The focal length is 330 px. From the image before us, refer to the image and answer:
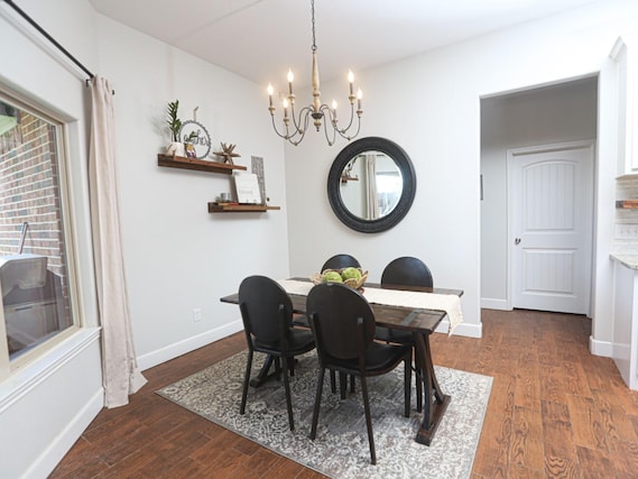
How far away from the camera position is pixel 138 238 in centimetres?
287

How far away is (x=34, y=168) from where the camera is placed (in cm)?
199

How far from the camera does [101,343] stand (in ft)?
7.69

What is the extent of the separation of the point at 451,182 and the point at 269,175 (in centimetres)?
216

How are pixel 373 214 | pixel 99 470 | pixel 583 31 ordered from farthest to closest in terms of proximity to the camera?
pixel 373 214 > pixel 583 31 > pixel 99 470

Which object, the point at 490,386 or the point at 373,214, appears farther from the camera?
the point at 373,214

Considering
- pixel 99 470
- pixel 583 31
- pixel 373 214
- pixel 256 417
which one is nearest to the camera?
pixel 99 470

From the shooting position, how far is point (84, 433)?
6.68 feet

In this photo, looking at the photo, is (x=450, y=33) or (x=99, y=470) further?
(x=450, y=33)

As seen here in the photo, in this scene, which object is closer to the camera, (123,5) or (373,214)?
(123,5)

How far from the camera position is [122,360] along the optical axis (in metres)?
2.41

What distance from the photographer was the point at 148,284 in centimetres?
295

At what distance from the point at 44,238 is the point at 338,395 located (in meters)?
2.16

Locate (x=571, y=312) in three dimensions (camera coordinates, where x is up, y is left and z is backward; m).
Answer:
(-0.89, -3.07, -4.02)

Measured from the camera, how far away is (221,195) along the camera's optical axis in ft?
11.5

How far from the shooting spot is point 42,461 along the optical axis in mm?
1660

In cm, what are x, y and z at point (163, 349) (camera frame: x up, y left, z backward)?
(-101, 143, -306)

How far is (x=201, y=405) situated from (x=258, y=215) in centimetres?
228

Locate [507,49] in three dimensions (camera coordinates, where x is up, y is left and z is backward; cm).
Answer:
(173, -172, -302)

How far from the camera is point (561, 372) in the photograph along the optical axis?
2569 millimetres

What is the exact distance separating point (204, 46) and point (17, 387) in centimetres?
301

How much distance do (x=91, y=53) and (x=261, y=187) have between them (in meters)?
2.02

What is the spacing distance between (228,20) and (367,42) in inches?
50.6
